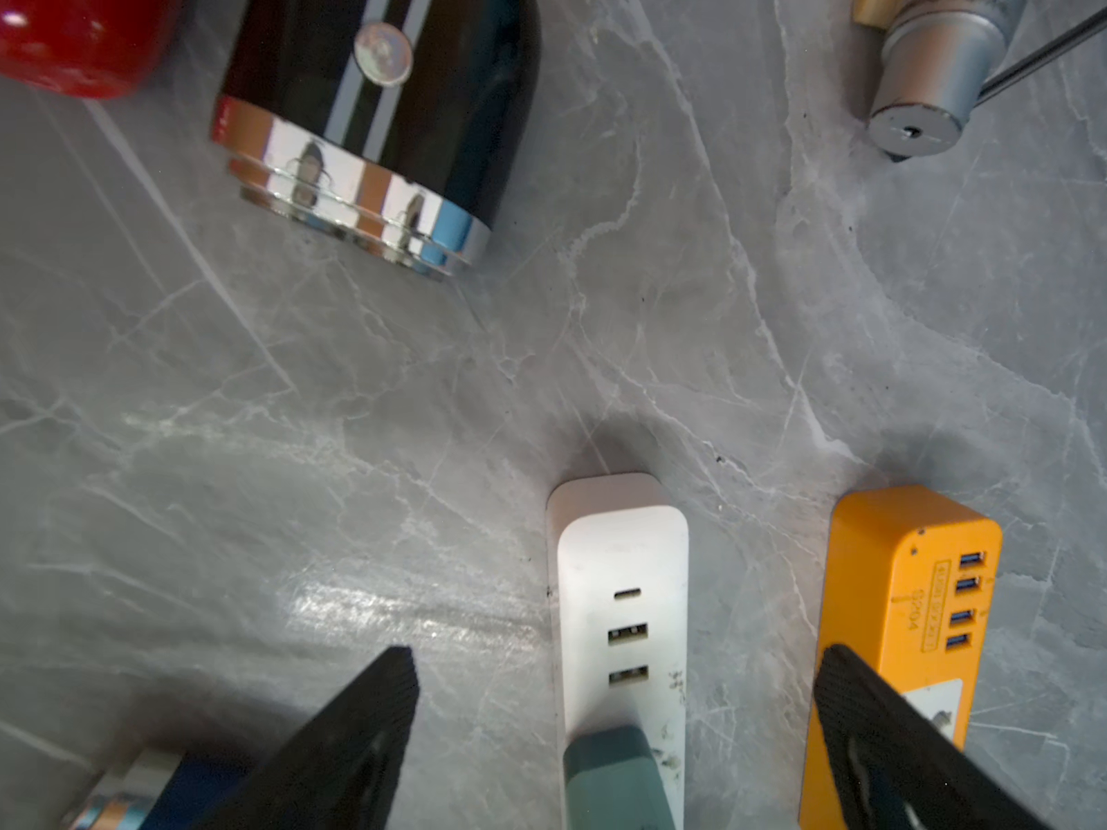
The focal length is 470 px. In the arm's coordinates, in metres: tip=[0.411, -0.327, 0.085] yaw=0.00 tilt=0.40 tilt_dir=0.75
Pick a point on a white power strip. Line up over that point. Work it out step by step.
White power strip: pixel (618, 537)
Spot straight below the gripper: (579, 569)
Error right in the picture ≈ 0.012 m
Error up in the picture ≈ 0.007 m
Picture right, in the arm's axes = (cos(yaw), sin(yaw)) = (cos(0.00), sin(0.00)) = (1.000, 0.000)
Picture up, in the arm's axes = (-sin(yaw), cos(yaw)) = (0.000, 1.000)
Move = error right · picture right + error up · picture up = 0.012 · (1.000, 0.000) + 0.007 · (0.000, 1.000) = (0.012, 0.007) m
New position = tip + move = (0.411, -0.327) + (0.012, 0.007) = (0.423, -0.320) m
Distance to move = √(0.012² + 0.007²) = 0.014 m
Lined up to begin with (within 0.02 m)? 0.014 < 0.02, so yes
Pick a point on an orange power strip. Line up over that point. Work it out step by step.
Orange power strip: pixel (914, 548)
Spot straight below the gripper: (579, 569)
Error right in the picture ≈ 0.115 m
Error up in the picture ≈ -0.008 m (as if seen from straight overhead; perspective puts the point's pixel above the landing spot)
Picture right, in the arm's axes = (cos(yaw), sin(yaw)) = (cos(0.00), sin(0.00)) = (1.000, 0.000)
Picture up, in the arm's axes = (-sin(yaw), cos(yaw)) = (0.000, 1.000)
Move = error right · picture right + error up · picture up = 0.115 · (1.000, 0.000) + (-0.008) · (0.000, 1.000) = (0.115, -0.008) m
New position = tip + move = (0.411, -0.327) + (0.115, -0.008) = (0.526, -0.335) m
Distance to move = √(0.115² + (-0.008)²) = 0.115 m
Lined up to begin with (within 0.02 m)? 0.115 ≥ 0.02, so no
